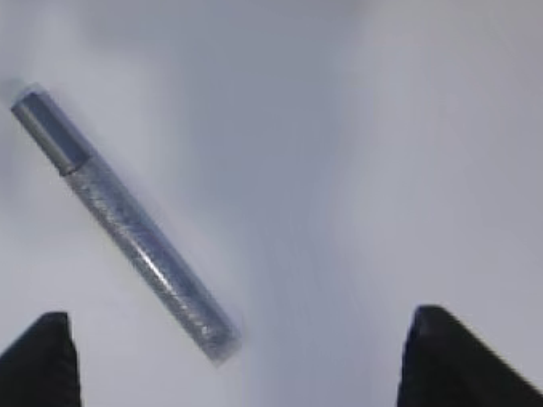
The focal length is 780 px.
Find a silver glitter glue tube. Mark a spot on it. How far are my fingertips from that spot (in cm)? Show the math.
Where the fingertips would meet: at (237, 332), depth: about 12.1 cm
Silver glitter glue tube: at (61, 141), depth: about 29.6 cm
Ahead = object depth - fingertip depth = 29.6 - 12.1 = 17.5 cm
Right of the fingertips: about -6.8 cm
Down from the fingertips: about -3.5 cm
Total distance = sqrt(ahead^2 + right^2 + down^2) = sqrt(17.5^2 + (-6.8)^2 + (-3.5)^2) = 19.1 cm
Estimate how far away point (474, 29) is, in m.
0.32
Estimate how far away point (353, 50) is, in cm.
31.7
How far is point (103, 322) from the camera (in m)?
0.32
